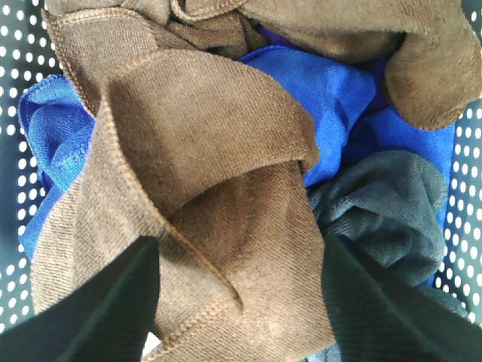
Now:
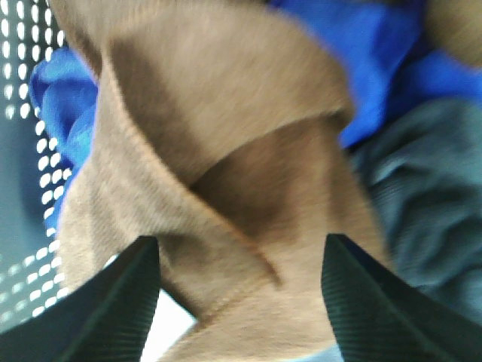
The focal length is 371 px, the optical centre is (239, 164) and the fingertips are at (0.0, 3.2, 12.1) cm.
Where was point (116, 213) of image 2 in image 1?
[100, 237]
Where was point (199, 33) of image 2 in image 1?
[187, 83]
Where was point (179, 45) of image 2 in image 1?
[170, 91]
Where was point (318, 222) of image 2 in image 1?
[279, 255]
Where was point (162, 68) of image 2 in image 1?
[152, 109]
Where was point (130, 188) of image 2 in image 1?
[116, 216]
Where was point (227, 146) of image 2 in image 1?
[205, 183]
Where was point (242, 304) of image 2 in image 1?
[207, 326]
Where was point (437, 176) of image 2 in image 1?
[385, 219]
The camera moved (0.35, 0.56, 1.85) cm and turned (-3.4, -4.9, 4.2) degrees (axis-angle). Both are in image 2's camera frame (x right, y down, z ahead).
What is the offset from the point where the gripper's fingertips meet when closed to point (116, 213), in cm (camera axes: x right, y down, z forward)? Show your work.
Match in image 1: (100, 237)
Lens distortion: small
With the camera's turn undone = (100, 237) rotated by (3.4, 4.9, -4.2) degrees = (141, 221)
Shift in x = 141 - 116 = 25 px
Pixels from centre = 141 - 239 = -98 px
Depth = (focal length * move right - pixels from centre * move ahead) / shift = (371 * 0.35 - (-98) * 1.85) / 25 = (129.85 - (-181.3)) / 25 = 311.15 / 25 = 12.4 cm
Right of the camera = (x - centre x) * depth / focal length = (116 - 239) * 12.4 / 371 = -4.1 cm
Down from the camera = (y - centre y) * depth / focal length = (213 - 164) * 12.4 / 371 = 1.6 cm
Offset = (right, down, depth) - fingertips = (-4.1, 1.6, 12.4) - (0.0, 3.2, 12.1) = (-4.1, -1.6, 0.3) cm
Between the fingers? maybe
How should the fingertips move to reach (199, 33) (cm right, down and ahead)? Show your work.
Match in image 1: (187, 83)
Lens distortion: small
With the camera's turn undone = (187, 83) rotated by (3.4, 4.9, -4.2) degrees = (212, 63)
Shift in y = 63 - 33 = 30 px
Pixels from centre = 63 - 164 = -101 px
Depth = (focal length * move down - pixels from centre * move ahead) / shift = (371 * 0.56 - (-101) * 1.85) / 30 = (207.76 - (-186.85)) / 30 = 394.61 / 30 = 13.2 cm
Right of the camera = (x - centre x) * depth / focal length = (199 - 239) * 13.2 / 371 = -1.4 cm
Down from the camera = (y - centre y) * depth / focal length = (33 - 164) * 13.2 / 371 = -4.7 cm
Offset = (right, down, depth) - fingertips = (-1.4, -4.7, 13.2) - (0.0, 3.2, 12.1) = (-1.4, -7.9, 1.1) cm
Between the fingers? no
